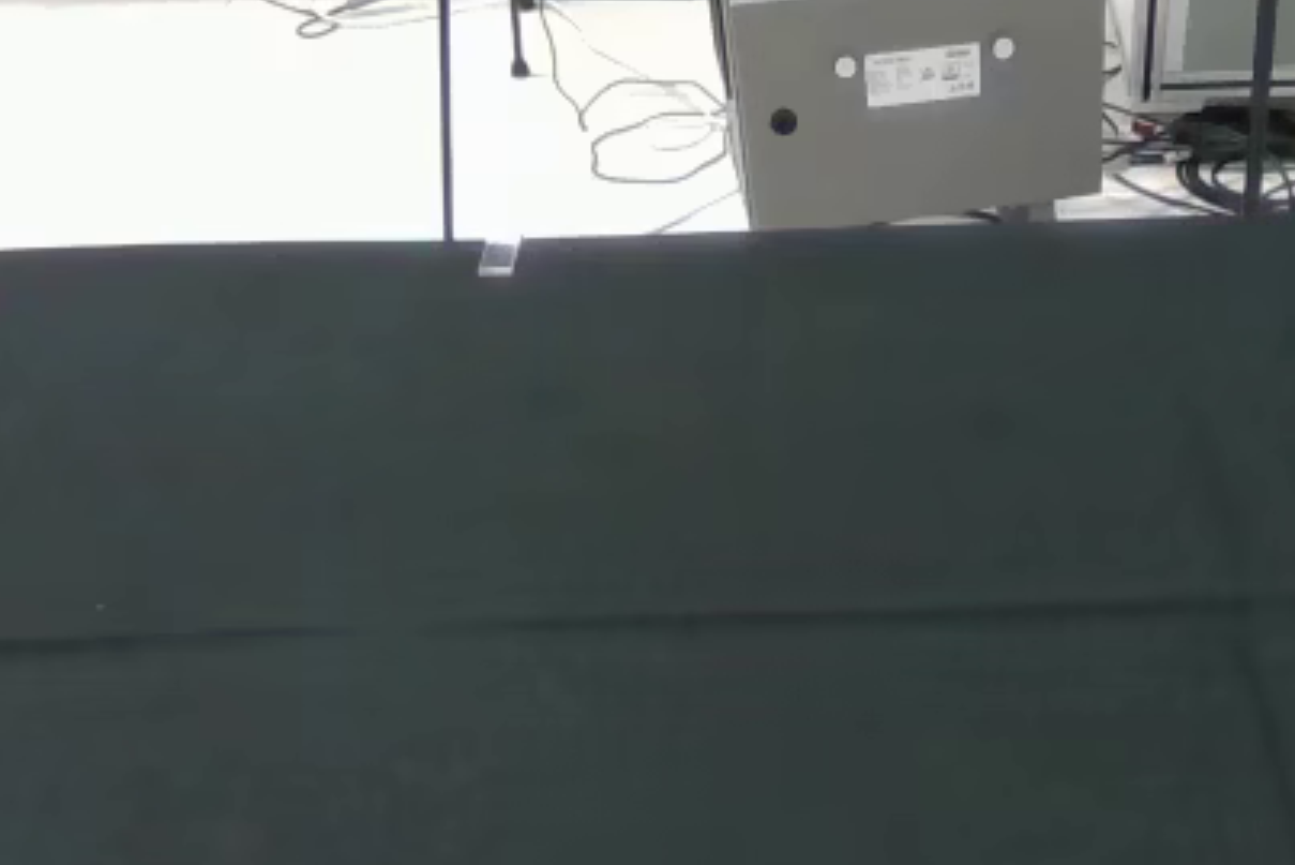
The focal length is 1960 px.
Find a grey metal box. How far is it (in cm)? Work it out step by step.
Position in the image: (904, 62)
Opposite edges: (727, 78), (1099, 56)
Size in pixels = √((1099 - 727)² + (78 - 56)²) = 373 px
Physical size ≈ 38.6 cm
Distance from the camera = focal length × physical size / size in pixels = 1960 × 38.6 / 373 = 202.8 cm
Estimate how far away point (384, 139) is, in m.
2.549
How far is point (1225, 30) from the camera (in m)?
2.227
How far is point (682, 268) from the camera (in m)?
1.020
